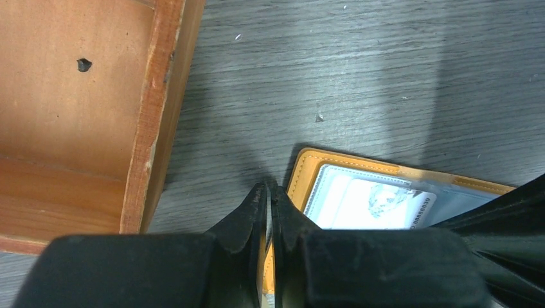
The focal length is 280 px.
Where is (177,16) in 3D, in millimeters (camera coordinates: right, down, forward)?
(-24, -36, 70)

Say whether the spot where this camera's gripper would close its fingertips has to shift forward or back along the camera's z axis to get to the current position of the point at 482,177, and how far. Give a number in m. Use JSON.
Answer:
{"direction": "forward", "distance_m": 0.020}

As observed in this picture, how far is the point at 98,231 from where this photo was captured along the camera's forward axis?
0.329 ft

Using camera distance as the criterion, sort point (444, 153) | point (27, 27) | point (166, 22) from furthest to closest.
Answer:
point (444, 153)
point (27, 27)
point (166, 22)

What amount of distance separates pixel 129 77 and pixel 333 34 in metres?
0.090

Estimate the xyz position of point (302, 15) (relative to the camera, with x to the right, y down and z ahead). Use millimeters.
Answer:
(13, -60, 118)

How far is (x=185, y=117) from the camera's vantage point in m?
0.129

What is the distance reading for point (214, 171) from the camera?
5.61 inches

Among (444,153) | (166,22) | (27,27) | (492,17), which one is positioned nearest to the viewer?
(166,22)

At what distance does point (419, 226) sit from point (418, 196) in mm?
24

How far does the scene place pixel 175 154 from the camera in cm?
13.6

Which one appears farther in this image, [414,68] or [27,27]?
[414,68]

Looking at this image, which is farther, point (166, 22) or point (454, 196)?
point (454, 196)

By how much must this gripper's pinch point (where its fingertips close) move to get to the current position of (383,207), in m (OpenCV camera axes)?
(0.067, 0.012, 0.012)

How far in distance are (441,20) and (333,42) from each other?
52 millimetres

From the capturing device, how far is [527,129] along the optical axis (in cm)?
15.9

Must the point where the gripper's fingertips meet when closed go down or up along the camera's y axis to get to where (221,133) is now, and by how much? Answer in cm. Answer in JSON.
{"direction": "up", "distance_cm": 2.9}

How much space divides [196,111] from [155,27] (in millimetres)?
60

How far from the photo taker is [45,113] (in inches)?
4.57

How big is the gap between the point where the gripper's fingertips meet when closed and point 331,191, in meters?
0.035

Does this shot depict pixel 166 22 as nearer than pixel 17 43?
Yes

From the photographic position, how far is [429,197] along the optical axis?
16.3 centimetres

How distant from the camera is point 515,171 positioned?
0.171m

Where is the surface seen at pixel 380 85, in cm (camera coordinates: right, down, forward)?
(5.3, -3.5, 13.6)

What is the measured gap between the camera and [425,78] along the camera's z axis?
138mm

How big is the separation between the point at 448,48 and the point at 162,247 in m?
0.154

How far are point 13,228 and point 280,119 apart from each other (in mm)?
109
